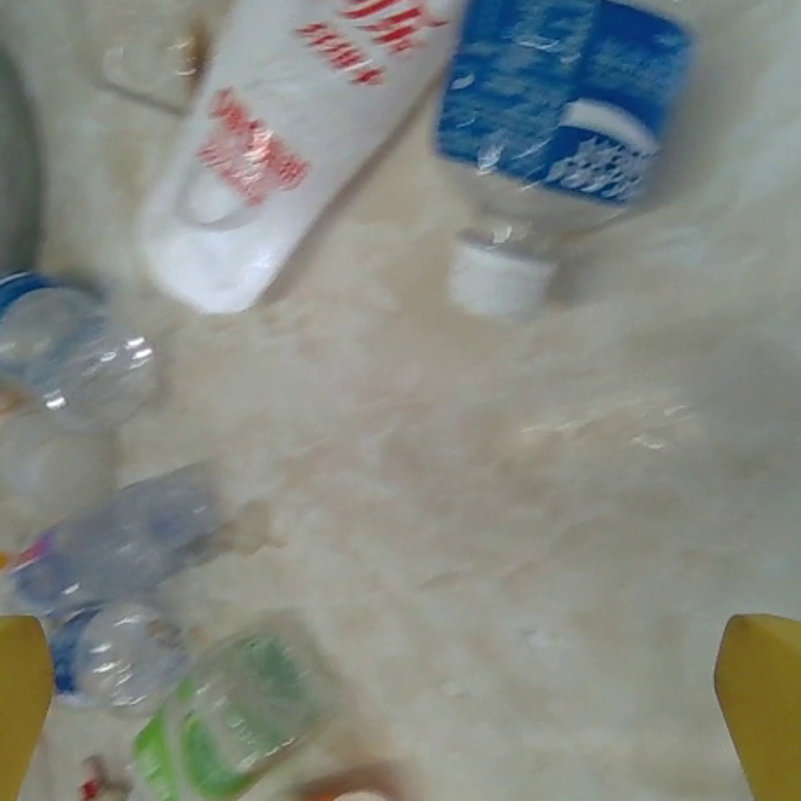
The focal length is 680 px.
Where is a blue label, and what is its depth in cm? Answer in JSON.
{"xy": [566, 80], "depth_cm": 17.0}
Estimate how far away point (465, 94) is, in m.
0.185
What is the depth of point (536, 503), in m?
0.253
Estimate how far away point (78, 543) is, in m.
0.370
